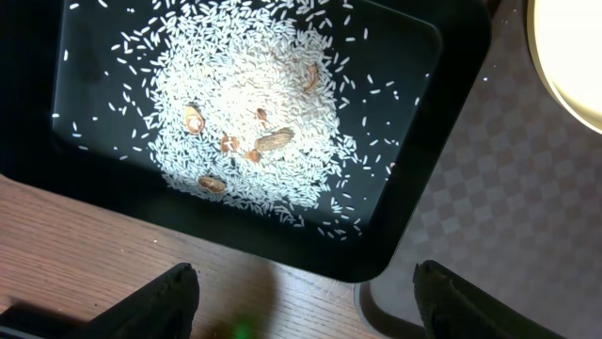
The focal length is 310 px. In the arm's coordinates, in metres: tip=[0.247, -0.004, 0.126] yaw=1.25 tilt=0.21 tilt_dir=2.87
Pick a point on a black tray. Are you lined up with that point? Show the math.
Black tray: at (429, 33)
Going straight down, the gripper lands at: (303, 171)
Offset right in the picture ≈ 0.080 m
Offset up in the picture ≈ 0.094 m
Picture right, in the arm's axes = (cos(yaw), sin(yaw)) = (cos(1.25), sin(1.25)) = (0.315, 0.949)
Picture up, in the arm's axes = (-sin(yaw), cos(yaw)) = (-0.949, 0.315)
Move = offset right × picture right + offset up × picture up = 0.080 × (0.315, 0.949) + 0.094 × (-0.949, 0.315) = (-0.064, 0.106) m
Goal = tip + move = (0.247, -0.004) + (-0.064, 0.106) = (0.183, 0.102) m
Length of the move = √((-0.064)² + 0.106²) = 0.124 m
Lined up (within 0.02 m)? 0.124 ≥ 0.02, so no
